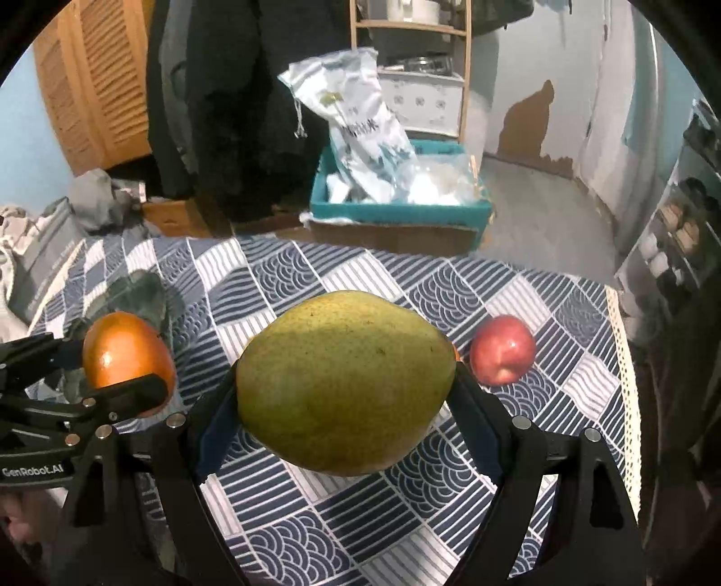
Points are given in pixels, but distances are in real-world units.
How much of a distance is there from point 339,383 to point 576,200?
1.688 m

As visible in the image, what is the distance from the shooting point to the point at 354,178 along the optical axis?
1.708 feet

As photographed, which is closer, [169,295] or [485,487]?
[485,487]

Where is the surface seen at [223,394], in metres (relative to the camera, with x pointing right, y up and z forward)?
(-0.044, -0.036, 0.086)

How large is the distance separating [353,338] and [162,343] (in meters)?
0.117

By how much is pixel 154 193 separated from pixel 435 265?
1.073 metres

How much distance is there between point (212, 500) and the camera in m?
0.187

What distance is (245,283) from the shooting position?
1.124 ft

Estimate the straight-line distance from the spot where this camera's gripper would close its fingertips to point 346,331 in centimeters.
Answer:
4.7

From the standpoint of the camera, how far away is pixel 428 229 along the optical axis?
50.1 centimetres

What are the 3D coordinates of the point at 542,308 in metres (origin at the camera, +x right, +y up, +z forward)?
(0.253, -0.021, 0.299)

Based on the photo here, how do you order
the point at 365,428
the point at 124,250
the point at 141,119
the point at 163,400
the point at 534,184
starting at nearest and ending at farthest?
the point at 365,428, the point at 163,400, the point at 124,250, the point at 141,119, the point at 534,184

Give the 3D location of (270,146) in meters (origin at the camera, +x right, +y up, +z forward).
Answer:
(-0.185, 0.343, 0.575)

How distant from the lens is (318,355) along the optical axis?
85 millimetres

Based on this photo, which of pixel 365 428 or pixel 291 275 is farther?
pixel 291 275

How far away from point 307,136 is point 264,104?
133 millimetres

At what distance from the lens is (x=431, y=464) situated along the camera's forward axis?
0.222 m

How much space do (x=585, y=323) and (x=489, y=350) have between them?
0.197m

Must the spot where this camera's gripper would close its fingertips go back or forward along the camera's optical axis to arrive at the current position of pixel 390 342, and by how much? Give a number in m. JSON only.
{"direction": "back", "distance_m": 0.041}

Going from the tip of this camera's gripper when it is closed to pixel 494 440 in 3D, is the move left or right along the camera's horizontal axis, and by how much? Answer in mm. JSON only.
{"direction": "right", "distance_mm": 41}

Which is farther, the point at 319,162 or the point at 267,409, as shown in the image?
the point at 319,162

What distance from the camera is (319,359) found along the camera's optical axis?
0.277 feet

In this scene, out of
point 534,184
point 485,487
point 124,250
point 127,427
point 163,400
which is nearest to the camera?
point 163,400

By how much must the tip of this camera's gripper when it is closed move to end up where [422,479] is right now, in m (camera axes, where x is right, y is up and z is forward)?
(0.069, -0.140, 0.083)

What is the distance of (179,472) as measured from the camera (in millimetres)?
50

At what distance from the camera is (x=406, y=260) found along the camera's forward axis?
1.120ft

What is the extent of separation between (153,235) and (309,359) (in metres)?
1.085
